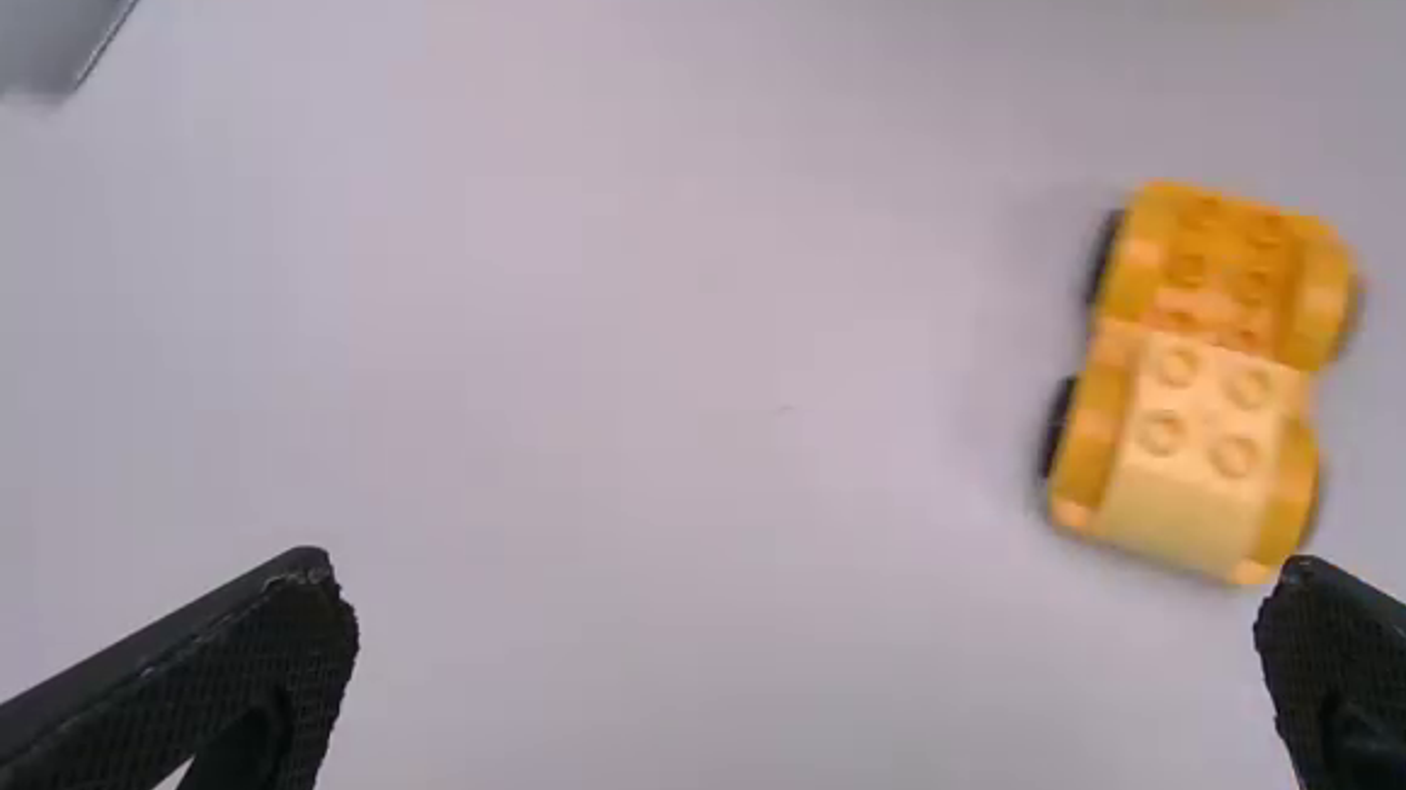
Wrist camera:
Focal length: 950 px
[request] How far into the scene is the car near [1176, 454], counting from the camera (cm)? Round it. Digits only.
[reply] 21
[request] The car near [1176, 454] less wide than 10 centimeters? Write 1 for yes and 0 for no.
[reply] 1
